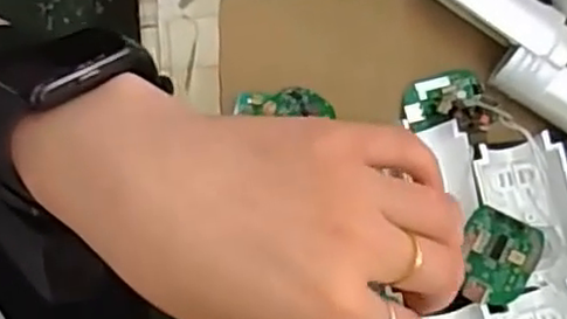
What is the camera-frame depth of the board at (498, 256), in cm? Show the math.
Opposite edges: (492, 207), (492, 308)
True size across the line of sight ~ 3.8 cm
Size in the image = 308 - 207 = 101 px
Focal length ~ 790 px
Distance = focal length * true size / size in the image = 790 * 3.8 / 101 = 29.7 cm
